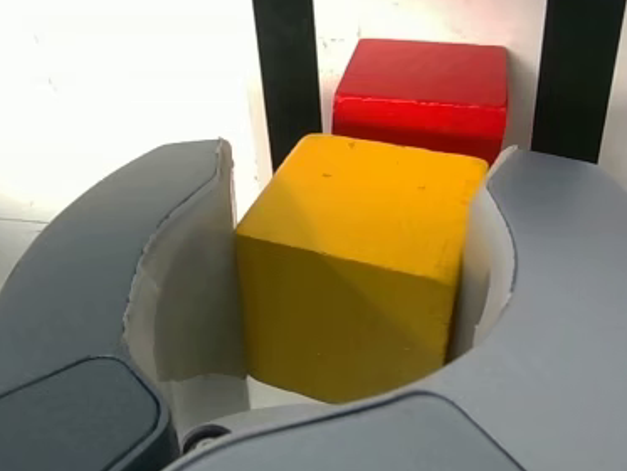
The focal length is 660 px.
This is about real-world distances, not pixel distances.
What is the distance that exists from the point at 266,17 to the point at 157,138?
0.198ft

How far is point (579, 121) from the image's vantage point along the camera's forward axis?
0.19m

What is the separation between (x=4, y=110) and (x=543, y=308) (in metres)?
0.21

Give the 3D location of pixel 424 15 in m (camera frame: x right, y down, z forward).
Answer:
(0.030, -0.060, 0.183)

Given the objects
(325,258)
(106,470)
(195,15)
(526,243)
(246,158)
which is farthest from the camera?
(246,158)

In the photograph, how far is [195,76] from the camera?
207 mm

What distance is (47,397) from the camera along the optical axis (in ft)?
0.23

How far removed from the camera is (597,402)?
0.07m

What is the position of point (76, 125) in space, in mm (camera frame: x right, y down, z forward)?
(-86, -40, 228)

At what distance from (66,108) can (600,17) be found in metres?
0.17

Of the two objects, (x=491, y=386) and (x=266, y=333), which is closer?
(x=491, y=386)

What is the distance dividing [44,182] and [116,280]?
0.600 ft

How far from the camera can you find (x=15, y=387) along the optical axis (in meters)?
0.07

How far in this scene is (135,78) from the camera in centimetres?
21.2

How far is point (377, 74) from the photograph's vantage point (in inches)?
6.50

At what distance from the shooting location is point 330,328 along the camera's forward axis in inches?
4.59

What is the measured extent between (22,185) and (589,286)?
22.7 centimetres

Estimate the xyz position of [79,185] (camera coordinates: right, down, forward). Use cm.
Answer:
(-9.0, -1.9, 24.4)

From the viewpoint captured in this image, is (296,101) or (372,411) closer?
(372,411)

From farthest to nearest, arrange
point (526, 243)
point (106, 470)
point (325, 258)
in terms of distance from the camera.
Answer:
point (325, 258) > point (526, 243) > point (106, 470)

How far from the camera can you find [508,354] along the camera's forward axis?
7.1cm

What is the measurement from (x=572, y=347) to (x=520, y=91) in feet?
0.43

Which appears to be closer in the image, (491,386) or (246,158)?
(491,386)
